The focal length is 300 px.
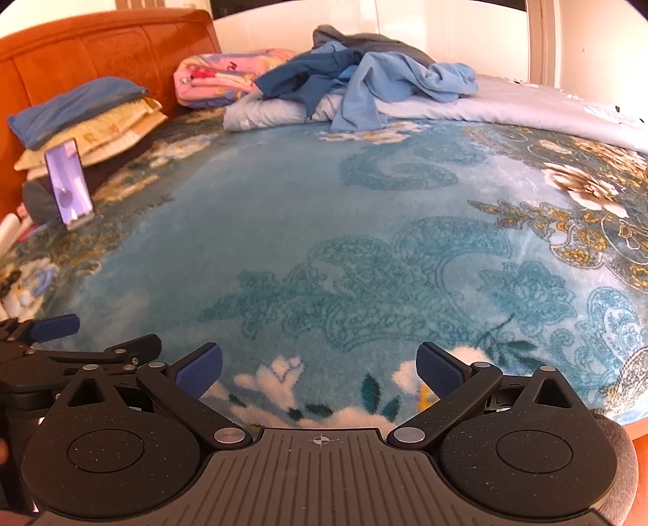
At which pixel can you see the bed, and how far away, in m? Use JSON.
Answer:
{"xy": [284, 210], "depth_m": 0.322}

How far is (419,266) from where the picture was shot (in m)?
0.229

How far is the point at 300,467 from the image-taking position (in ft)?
0.157

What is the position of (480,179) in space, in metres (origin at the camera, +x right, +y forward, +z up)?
(0.199, 0.326, 0.121)

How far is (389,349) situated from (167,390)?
5.40 inches

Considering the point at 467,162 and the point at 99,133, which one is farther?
the point at 99,133

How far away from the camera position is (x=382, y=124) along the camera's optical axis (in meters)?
0.536

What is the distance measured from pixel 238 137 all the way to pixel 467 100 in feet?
1.712

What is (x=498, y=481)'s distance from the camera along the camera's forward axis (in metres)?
0.039

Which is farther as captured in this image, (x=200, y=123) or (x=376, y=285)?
(x=200, y=123)

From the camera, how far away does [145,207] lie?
40.4 centimetres

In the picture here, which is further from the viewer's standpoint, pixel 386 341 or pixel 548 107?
pixel 548 107

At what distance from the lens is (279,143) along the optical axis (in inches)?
21.14

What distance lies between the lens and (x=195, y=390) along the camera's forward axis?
97mm

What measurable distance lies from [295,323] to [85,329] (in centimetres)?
20.6

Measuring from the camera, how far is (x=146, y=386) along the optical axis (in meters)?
0.071

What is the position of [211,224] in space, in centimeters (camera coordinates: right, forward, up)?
(-12.2, 32.2, 5.8)

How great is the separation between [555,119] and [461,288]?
2.131ft
